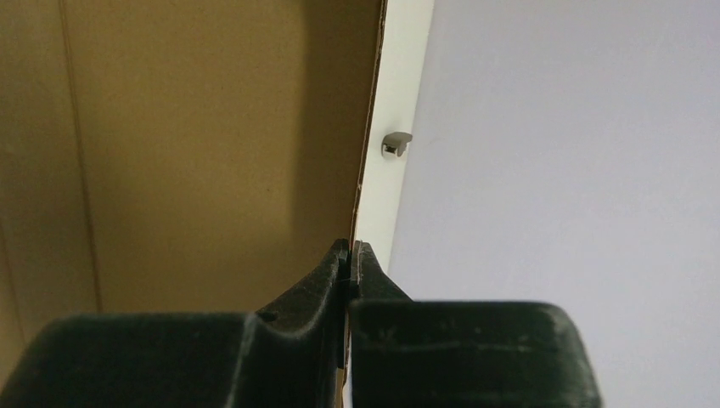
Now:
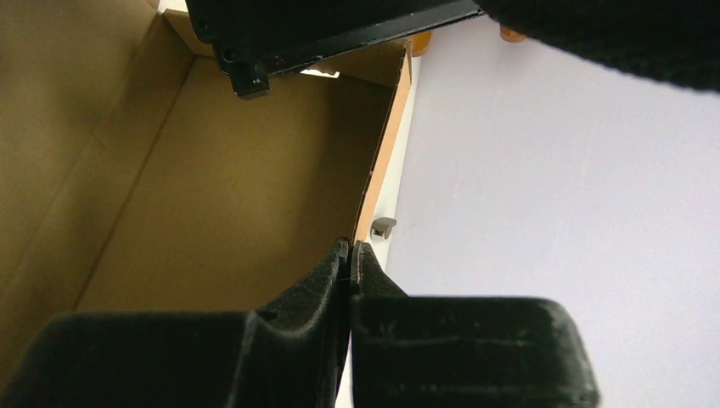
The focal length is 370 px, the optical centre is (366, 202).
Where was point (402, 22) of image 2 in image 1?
moved
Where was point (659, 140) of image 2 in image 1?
out of view
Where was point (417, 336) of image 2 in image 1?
on the gripper
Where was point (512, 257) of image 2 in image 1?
[545, 178]
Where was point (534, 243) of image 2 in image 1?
[573, 161]
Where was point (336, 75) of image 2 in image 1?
out of view
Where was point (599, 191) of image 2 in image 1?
[665, 96]
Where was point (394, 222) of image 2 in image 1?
[409, 137]
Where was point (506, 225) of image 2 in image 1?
[541, 140]
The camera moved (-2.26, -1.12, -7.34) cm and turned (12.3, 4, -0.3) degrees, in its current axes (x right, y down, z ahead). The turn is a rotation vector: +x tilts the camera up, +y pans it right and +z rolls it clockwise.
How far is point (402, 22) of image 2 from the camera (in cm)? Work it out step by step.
Match in image 1: it moved, so can't triangulate
Depth by eye ≈ 10.5 cm
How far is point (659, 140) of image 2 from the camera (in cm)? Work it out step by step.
Match in image 1: out of view, so can't triangulate
Depth by eye ≈ 55.7 cm
